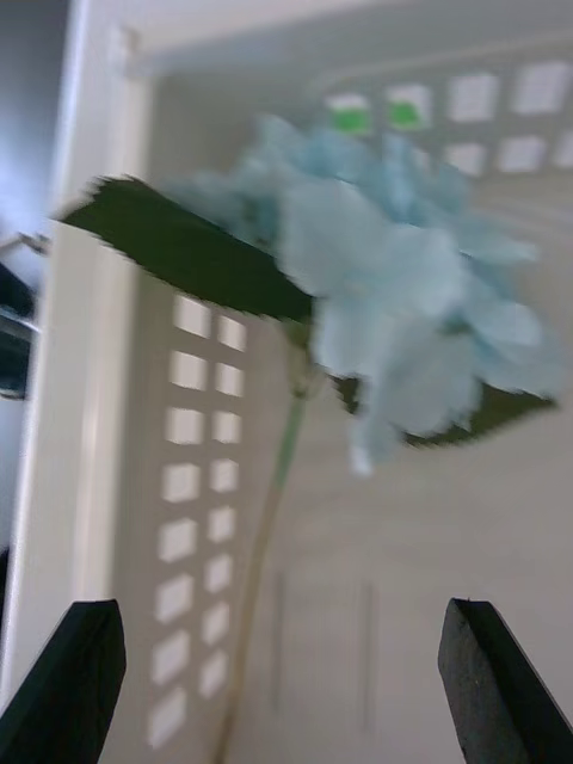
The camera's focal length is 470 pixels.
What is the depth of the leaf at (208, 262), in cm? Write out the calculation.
Real size: about 8.2 cm
Endpoints: (91, 196), (305, 318)
Apparent size = sqrt((305 - 91)^2 + (318 - 196)^2) = 246 px
Depth = focal length * real size / apparent size = 470 * 8.2 / 246 = 15.7 cm
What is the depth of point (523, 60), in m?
0.172
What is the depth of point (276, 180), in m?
0.196
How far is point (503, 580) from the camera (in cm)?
22.5
